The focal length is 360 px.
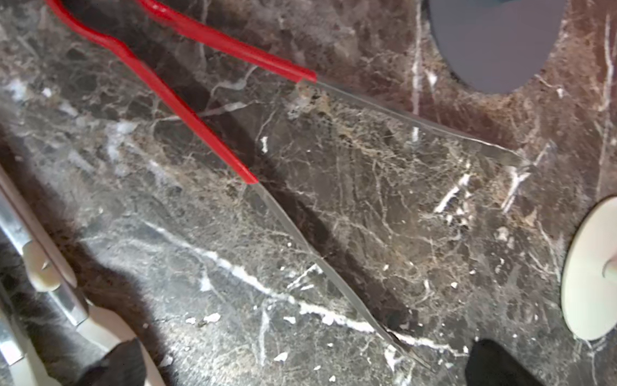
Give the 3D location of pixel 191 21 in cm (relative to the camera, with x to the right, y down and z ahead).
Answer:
(-5.2, -7.2, 15.5)

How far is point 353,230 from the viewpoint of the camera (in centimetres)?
24.3

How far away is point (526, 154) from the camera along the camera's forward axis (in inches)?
11.95

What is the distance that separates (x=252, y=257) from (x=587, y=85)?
325mm

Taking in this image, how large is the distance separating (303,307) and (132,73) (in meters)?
0.16

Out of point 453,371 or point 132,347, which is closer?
point 132,347

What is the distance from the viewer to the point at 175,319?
0.668 feet

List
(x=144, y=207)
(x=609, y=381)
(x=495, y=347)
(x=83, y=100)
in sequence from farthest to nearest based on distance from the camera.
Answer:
(x=609, y=381) > (x=144, y=207) > (x=83, y=100) > (x=495, y=347)

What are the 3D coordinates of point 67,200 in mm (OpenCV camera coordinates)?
(-112, 3, 168)

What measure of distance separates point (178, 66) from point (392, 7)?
13.4cm

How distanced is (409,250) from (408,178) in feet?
0.16

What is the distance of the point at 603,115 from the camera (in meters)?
0.34

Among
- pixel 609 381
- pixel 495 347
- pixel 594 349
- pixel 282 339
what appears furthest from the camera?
pixel 609 381

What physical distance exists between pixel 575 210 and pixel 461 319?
15.5 centimetres

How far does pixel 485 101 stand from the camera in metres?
0.27

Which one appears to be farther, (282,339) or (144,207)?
(282,339)

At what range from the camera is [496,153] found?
0.29 meters

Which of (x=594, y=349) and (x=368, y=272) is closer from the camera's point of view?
(x=368, y=272)

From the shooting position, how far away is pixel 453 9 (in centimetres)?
23.4

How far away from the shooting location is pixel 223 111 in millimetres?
189

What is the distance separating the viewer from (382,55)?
22.3 cm

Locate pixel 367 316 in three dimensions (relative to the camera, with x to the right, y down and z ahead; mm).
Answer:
(38, 74, 251)

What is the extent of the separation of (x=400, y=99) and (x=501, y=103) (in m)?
0.10
